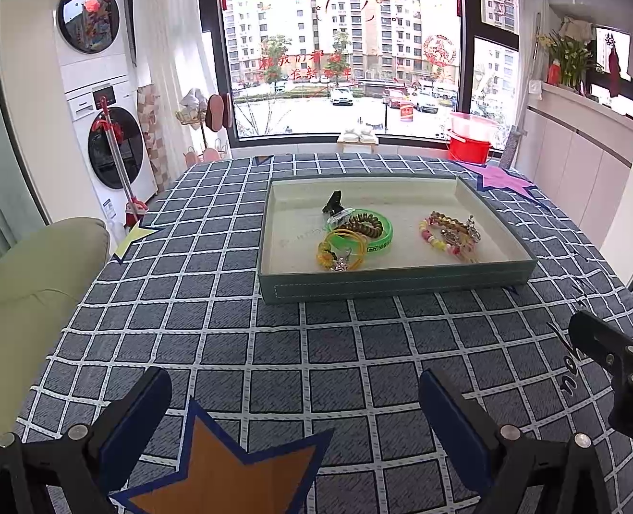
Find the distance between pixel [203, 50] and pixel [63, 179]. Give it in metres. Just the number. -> 1.39
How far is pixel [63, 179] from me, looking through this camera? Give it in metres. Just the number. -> 0.72
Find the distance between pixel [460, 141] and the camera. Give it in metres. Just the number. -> 1.70
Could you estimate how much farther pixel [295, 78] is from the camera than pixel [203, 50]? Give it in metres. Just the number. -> 0.29
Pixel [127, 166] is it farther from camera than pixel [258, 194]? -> yes
